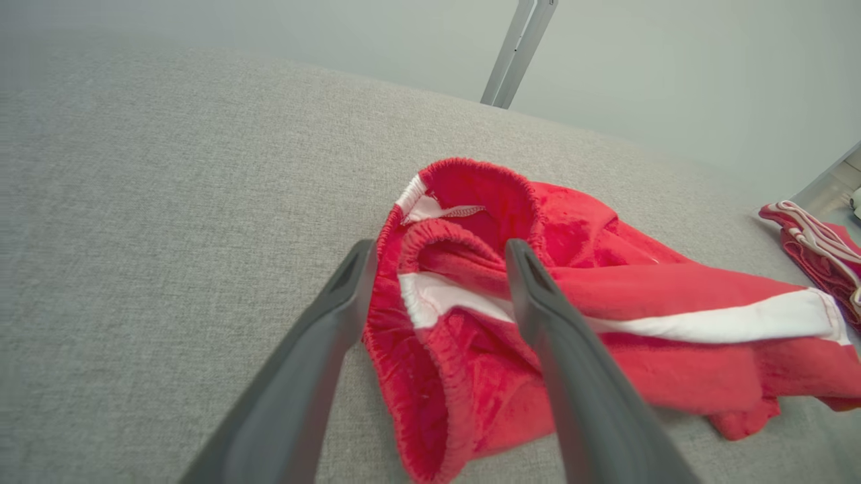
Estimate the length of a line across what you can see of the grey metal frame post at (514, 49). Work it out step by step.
Physical size ~ 7.1 cm
Edge pixels: (502, 43), (531, 57)
Size in the image = sqrt((531 - 502)**2 + (57 - 43)**2) = 32 px
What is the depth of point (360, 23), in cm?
61.2
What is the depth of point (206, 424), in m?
0.12
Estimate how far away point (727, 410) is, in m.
0.16
